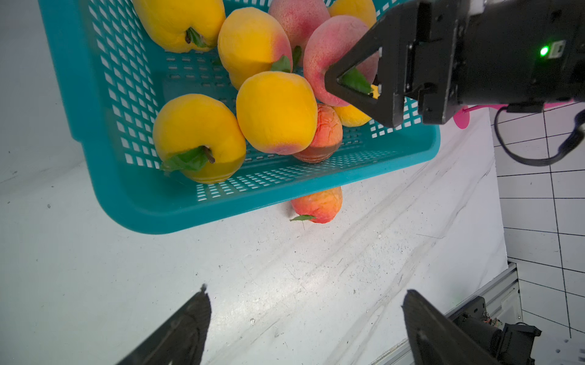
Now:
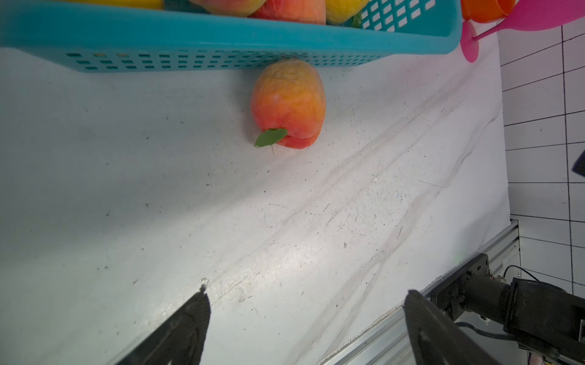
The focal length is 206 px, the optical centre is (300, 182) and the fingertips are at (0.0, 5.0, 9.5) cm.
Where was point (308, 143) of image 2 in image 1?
[328, 220]
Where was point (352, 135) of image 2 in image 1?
[360, 202]
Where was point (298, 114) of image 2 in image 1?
[324, 209]
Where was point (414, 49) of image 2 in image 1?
[403, 166]
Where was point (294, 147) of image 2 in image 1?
[319, 222]
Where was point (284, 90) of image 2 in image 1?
[315, 195]
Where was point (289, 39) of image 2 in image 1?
[323, 186]
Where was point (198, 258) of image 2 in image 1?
[249, 303]
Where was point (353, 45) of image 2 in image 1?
[362, 177]
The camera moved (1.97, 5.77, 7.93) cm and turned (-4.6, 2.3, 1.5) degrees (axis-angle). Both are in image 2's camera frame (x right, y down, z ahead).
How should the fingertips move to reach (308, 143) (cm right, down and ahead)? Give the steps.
Match in image 1: (328, 220)
Lens distortion: small, but non-square pixels can throw off triangulation
Depth by eye ~ 19.0 cm
Right of the camera ~ 0.8 cm
Down from the camera ~ -3.4 cm
Offset = (right, down, depth) - fingertips = (0.8, -3.4, 19.0) - (0.0, 5.0, 9.5) = (0.8, -8.4, 9.5) cm
Between the fingers? no
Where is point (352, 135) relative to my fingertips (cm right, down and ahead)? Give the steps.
Match in image 1: (360, 202)
Lens distortion: small, but non-square pixels can throw off triangulation
Depth by eye ~ 26.4 cm
Right of the camera ~ 6.7 cm
Down from the camera ~ -5.7 cm
Offset = (right, down, depth) - fingertips = (6.7, -5.7, 26.4) - (0.0, 5.0, 9.5) = (6.7, -10.7, 16.9) cm
Between the fingers? no
